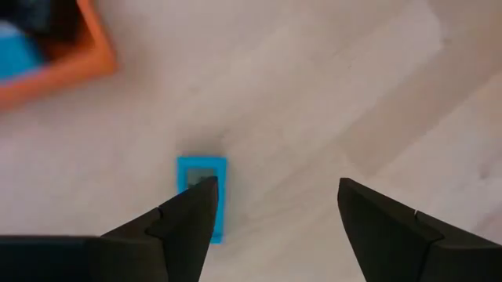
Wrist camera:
How far apart are the jaw tips and the light blue block at x=189, y=163? (Unit: centimetres)
9.3
Do we move right or left to line up with the orange tray at x=82, y=61?
left
The orange tray at x=82, y=61 is how far from the camera? (Unit: centimetres)
12.7
